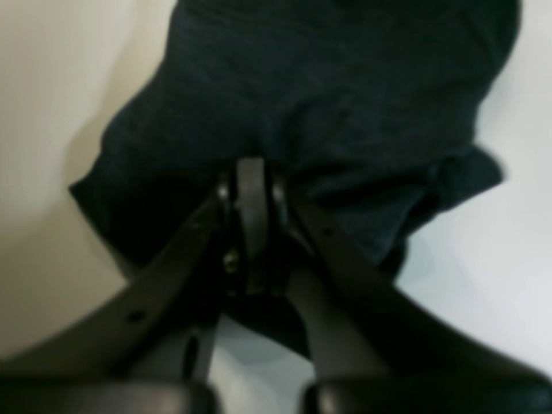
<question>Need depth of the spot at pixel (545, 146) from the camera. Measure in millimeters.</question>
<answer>162 mm</answer>
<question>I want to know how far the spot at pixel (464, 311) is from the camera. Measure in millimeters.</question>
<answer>149 mm</answer>
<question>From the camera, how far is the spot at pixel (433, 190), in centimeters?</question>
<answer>14.9 cm</answer>
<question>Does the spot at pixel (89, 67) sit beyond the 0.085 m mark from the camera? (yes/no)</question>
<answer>Yes</answer>
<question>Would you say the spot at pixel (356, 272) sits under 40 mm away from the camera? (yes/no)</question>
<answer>No</answer>
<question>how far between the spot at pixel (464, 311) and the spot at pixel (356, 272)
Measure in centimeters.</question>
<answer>11.1 cm</answer>
